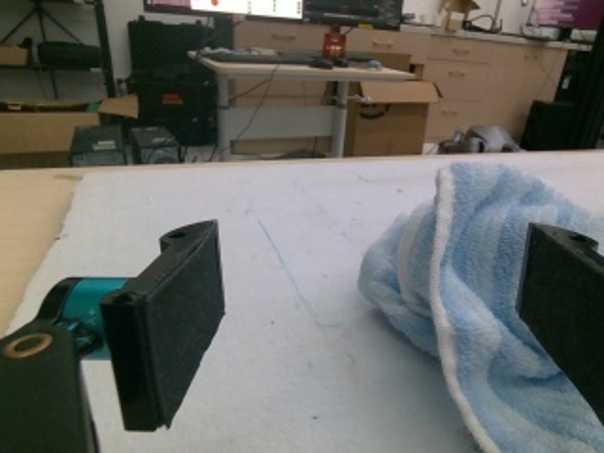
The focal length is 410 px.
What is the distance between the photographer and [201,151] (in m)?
2.326

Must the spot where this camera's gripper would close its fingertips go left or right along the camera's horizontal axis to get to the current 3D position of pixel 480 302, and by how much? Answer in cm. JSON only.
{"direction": "right", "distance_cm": 4.9}

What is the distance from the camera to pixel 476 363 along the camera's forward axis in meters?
0.139

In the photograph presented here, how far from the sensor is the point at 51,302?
0.080 meters

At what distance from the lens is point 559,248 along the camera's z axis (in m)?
0.082

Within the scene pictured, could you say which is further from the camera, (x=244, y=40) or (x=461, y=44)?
(x=461, y=44)

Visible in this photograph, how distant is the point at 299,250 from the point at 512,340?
0.506ft

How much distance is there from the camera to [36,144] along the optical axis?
2258mm

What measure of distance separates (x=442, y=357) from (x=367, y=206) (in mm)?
221

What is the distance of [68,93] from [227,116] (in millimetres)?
1483

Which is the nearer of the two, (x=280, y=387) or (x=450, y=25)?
(x=280, y=387)

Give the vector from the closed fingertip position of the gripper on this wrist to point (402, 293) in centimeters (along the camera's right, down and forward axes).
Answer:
(2.9, 2.3, 7.2)

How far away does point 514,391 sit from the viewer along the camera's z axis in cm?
15.5

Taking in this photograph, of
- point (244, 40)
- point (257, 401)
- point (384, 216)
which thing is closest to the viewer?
point (257, 401)

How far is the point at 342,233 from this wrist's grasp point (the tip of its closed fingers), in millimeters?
189

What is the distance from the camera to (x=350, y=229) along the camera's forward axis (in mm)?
306

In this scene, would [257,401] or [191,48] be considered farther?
[191,48]

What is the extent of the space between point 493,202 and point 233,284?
14.4cm

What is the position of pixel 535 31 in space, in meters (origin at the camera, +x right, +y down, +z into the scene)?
(1.840, -1.543, 3.086)

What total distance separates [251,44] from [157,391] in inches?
90.34

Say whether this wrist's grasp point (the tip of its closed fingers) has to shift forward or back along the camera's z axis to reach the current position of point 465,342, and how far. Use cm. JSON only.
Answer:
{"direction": "forward", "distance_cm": 2.4}

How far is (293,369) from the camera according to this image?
0.180 metres

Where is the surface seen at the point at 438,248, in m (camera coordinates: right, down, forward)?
(0.051, 0.008, 0.149)

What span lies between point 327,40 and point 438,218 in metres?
1.809

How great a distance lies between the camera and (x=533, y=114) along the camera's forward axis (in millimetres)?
2951

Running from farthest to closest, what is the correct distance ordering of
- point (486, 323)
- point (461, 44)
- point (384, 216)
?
point (461, 44), point (384, 216), point (486, 323)

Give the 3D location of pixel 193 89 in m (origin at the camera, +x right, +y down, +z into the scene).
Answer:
(-0.668, -0.851, 2.594)
